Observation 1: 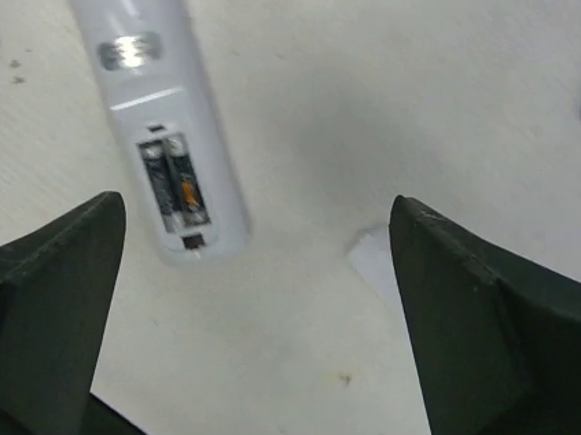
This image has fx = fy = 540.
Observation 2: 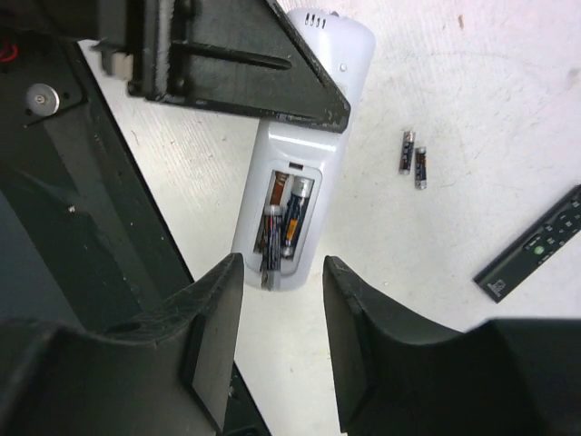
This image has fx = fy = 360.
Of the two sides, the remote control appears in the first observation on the left.
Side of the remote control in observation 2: right.
